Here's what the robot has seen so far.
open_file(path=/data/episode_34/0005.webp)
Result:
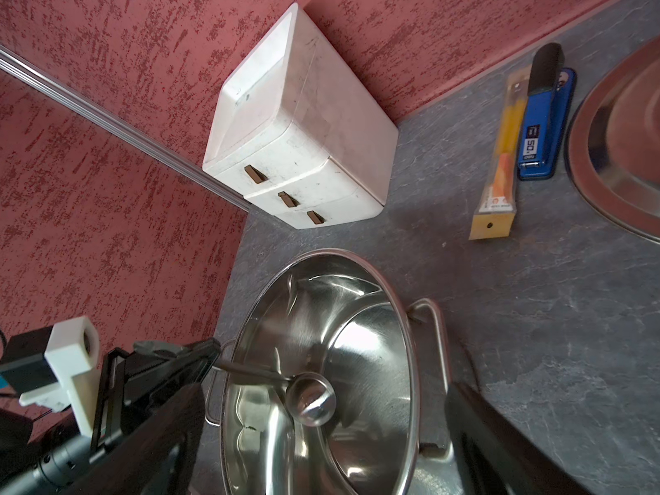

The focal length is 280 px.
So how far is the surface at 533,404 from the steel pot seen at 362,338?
21.6 centimetres
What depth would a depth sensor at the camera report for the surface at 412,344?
21.3 centimetres
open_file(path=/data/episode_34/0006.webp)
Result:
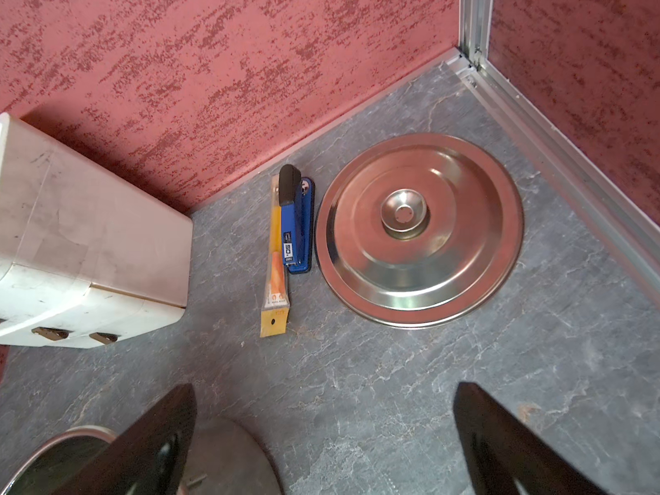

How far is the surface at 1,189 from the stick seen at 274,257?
31.1 centimetres
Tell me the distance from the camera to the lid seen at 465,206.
34.5 centimetres
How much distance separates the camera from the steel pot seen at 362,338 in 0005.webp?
43.8 centimetres
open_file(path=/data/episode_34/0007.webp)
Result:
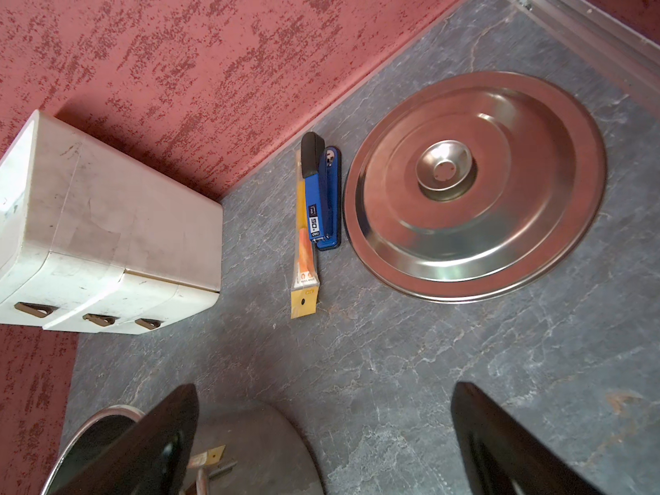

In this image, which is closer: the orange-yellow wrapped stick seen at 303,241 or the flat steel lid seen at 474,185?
The flat steel lid
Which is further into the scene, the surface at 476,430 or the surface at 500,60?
The surface at 500,60
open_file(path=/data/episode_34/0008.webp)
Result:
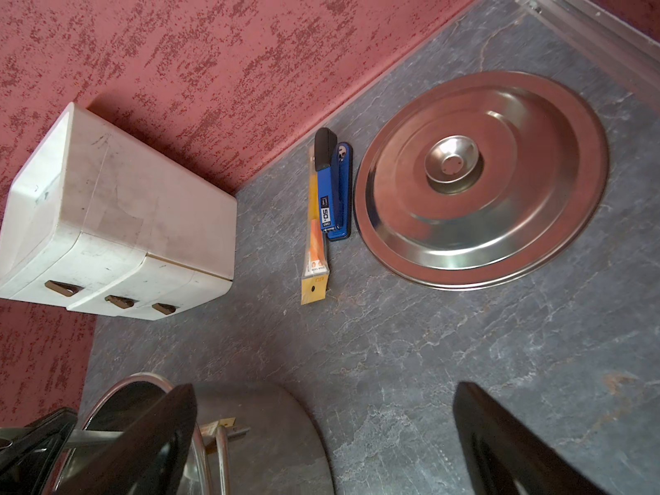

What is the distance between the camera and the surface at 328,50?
43.4 centimetres
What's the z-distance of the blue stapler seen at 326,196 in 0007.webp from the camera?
37.1 centimetres
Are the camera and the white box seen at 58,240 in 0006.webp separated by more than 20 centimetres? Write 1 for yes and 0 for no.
1
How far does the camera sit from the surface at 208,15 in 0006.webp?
34.2 centimetres
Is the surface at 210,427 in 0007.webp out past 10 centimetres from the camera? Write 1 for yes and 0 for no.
1
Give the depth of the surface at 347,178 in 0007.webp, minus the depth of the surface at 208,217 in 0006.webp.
-13.9 centimetres
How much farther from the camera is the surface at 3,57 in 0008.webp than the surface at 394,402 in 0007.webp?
5.0 centimetres
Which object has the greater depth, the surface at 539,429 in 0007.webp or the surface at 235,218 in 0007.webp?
The surface at 235,218 in 0007.webp
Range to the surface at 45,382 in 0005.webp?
19.1 centimetres
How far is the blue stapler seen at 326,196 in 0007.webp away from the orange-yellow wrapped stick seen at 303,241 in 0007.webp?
6.6 centimetres
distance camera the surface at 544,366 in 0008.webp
24.6 centimetres
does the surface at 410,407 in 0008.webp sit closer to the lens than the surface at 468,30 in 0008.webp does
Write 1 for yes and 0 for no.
1
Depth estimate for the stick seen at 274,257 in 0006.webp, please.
41.9 centimetres
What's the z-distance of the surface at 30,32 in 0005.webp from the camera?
53.6 centimetres
